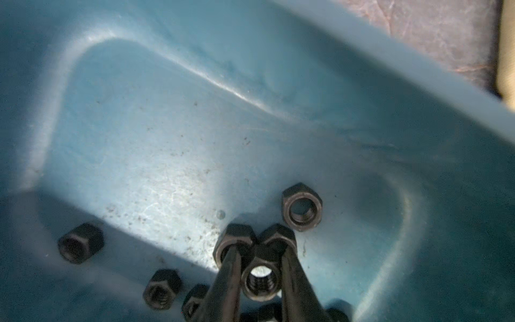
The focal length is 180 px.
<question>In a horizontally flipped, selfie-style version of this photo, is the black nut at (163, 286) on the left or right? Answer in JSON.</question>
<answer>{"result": "right"}</answer>
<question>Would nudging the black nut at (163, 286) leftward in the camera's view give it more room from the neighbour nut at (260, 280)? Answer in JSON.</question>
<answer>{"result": "yes"}</answer>
